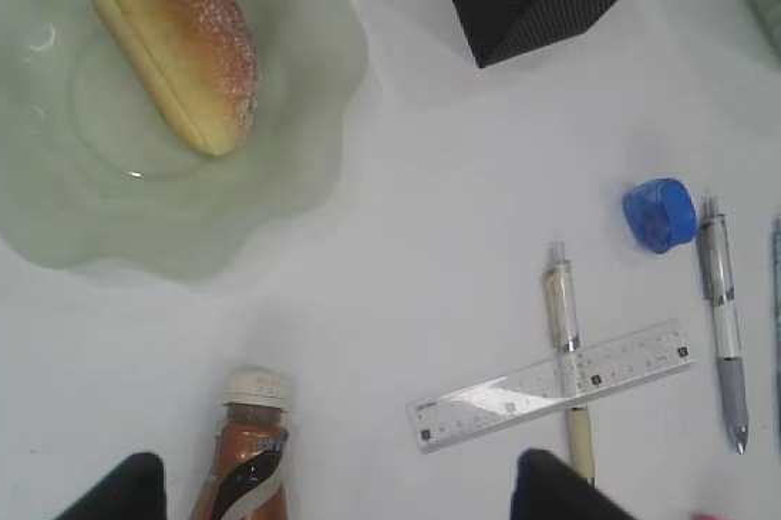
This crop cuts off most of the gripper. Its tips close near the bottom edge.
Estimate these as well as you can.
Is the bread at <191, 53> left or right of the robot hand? left
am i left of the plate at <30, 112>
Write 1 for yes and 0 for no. 0
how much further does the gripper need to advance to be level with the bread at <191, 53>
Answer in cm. 25.6cm
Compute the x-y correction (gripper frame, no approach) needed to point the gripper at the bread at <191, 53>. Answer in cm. left by 6.9cm, then up by 7.0cm
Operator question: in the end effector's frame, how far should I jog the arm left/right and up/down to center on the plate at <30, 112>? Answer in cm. left by 16.1cm, then up by 4.0cm
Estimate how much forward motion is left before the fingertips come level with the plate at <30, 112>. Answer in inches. 11.2in
